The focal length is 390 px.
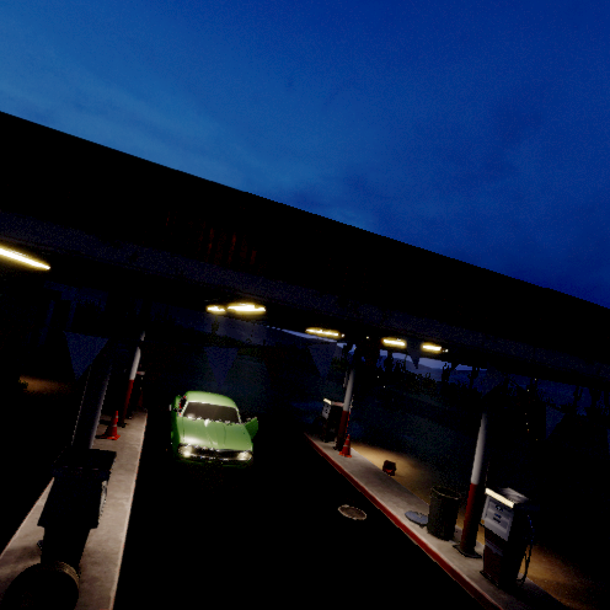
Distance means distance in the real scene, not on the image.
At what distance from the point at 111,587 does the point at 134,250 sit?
464 centimetres

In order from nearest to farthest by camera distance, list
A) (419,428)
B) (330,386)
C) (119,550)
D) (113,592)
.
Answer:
(113,592)
(119,550)
(419,428)
(330,386)

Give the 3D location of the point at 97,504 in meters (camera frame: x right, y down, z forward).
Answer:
(-2.50, 2.41, 4.70)

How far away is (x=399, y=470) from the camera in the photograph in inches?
530

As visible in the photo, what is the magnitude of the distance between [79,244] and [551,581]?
10285 mm

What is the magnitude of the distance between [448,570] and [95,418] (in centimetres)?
688

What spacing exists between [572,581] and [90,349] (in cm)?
1024

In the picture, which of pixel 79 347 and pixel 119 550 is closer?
pixel 79 347

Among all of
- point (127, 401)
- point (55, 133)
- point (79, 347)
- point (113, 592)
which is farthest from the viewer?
point (127, 401)

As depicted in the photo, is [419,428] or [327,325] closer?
[327,325]

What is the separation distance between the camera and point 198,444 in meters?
9.25

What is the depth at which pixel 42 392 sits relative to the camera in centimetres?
1398

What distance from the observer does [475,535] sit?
7931mm

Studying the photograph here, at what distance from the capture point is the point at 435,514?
848cm

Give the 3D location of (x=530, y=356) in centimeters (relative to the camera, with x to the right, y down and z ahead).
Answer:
(238, 54, 416)

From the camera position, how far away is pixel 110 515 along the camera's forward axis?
6572 mm

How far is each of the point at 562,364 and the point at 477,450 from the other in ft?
15.1

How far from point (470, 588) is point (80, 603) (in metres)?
6.18

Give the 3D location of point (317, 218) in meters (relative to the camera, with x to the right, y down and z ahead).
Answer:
(0.11, -0.72, 3.29)

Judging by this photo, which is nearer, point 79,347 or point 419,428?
point 79,347

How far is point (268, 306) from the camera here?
20.3ft

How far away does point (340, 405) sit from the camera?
14.6 metres

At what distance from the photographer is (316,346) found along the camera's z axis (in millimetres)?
3665
